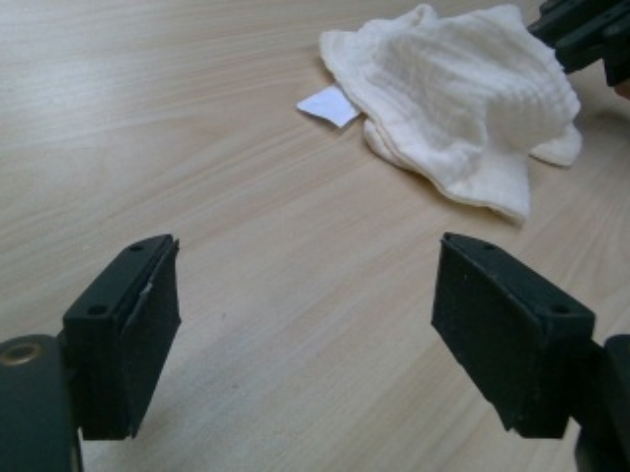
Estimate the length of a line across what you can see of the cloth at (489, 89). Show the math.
True size ≈ 9.9 cm
Endpoints: (375, 153), (552, 55)
Size in pixels = √((552 − 375)² + (153 − 55)²) = 202 px
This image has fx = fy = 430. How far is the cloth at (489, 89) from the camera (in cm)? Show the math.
Depth = focal length × true size ÷ size in pixels = 430 × 9.9 ÷ 202 = 21.1 cm
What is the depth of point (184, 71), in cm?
23.9
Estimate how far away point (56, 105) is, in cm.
19.9
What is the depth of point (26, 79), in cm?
20.5
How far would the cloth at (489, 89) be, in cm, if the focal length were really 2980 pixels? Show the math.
Depth = focal length × true size ÷ size in pixels = 2980 × 9.9 ÷ 202 = 146.0 cm
